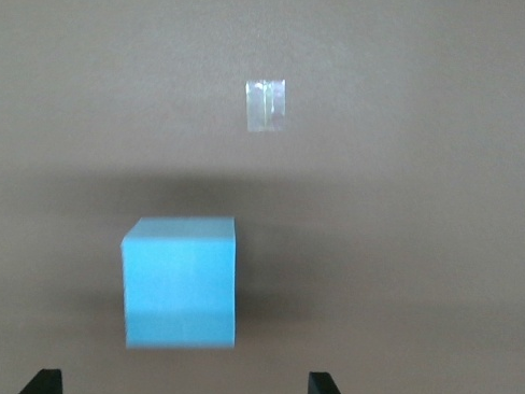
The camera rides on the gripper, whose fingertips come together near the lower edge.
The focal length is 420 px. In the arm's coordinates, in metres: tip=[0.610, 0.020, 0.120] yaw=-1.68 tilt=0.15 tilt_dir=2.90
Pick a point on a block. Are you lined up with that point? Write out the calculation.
Block: pixel (180, 282)
Spot straight below the gripper: (196, 305)
Offset right in the image ≈ -0.009 m
Offset up in the image ≈ 0.014 m
Image right, in the arm's axes = (cos(yaw), sin(yaw)) = (cos(-1.68), sin(-1.68)) = (-0.109, -0.994)
Image up, in the arm's axes = (-sin(yaw), cos(yaw)) = (0.994, -0.109)
Move = offset right × image right + offset up × image up = -0.009 × (-0.109, -0.994) + 0.014 × (0.994, -0.109) = (0.015, 0.007) m
Target = tip + move = (0.610, 0.020) + (0.015, 0.007) = (0.625, 0.027) m
Length of the move = √(0.015² + 0.007²) = 0.017 m
Lined up (within 0.02 m)? 0.017 < 0.02, so yes
